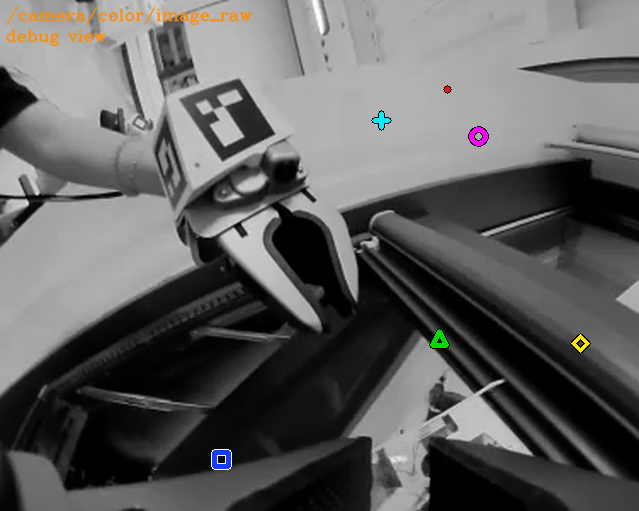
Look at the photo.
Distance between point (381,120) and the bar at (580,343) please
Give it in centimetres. 45.3 cm
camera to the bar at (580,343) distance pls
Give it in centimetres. 9.3 cm
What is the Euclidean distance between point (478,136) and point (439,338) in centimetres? 48.8 cm
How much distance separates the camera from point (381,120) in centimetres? 44.0 cm
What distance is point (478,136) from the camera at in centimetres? 46.8 cm
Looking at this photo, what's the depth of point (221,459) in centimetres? 51.6 cm
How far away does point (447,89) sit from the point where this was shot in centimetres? 42.8 cm
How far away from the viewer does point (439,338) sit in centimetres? 18.9 cm
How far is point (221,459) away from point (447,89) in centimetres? 94.7 cm
